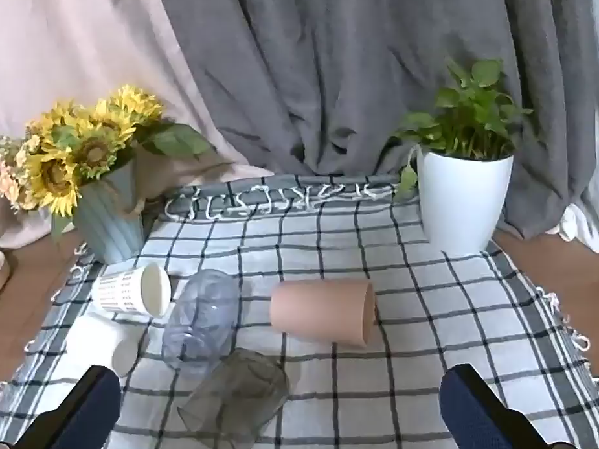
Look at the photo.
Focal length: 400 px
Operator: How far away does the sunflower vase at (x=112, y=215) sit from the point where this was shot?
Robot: 57.9 cm
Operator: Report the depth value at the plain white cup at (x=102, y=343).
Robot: 40.2 cm
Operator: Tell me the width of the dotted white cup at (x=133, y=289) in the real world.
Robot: 6.1 cm
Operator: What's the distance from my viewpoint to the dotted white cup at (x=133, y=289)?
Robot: 47.4 cm
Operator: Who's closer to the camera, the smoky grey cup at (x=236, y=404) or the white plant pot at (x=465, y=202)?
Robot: the smoky grey cup
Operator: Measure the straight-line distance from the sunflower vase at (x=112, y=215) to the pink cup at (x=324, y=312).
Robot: 37.0 cm
